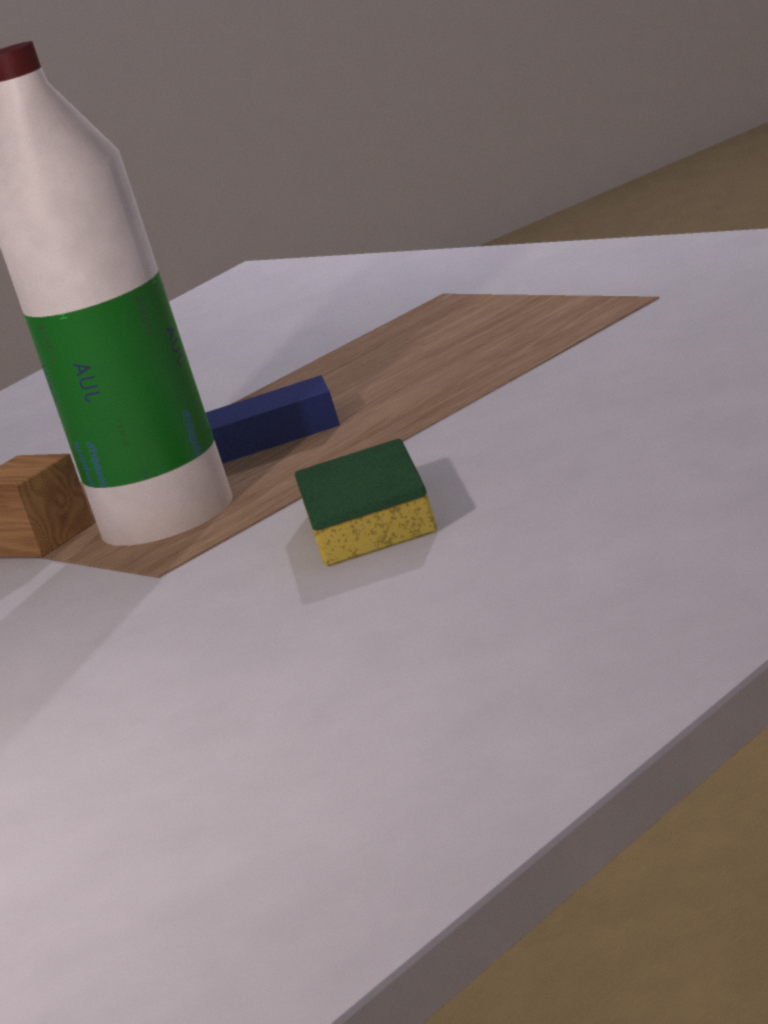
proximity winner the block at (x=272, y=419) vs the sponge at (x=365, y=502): sponge
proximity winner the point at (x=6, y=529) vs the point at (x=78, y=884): point at (x=78, y=884)
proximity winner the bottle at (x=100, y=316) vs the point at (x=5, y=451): bottle at (x=100, y=316)
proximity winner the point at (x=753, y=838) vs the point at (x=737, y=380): point at (x=737, y=380)
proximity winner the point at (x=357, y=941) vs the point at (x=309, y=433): point at (x=357, y=941)
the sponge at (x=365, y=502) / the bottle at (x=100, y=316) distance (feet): 0.7
